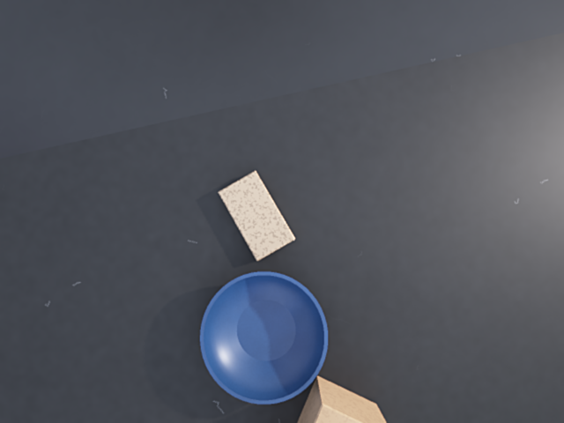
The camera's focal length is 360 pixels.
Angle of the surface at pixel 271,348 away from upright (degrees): 90
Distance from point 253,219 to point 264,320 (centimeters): 7.0
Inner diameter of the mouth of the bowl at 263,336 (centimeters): 7.7
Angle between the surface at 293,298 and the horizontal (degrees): 36
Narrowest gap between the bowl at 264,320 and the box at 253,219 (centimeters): 1.1
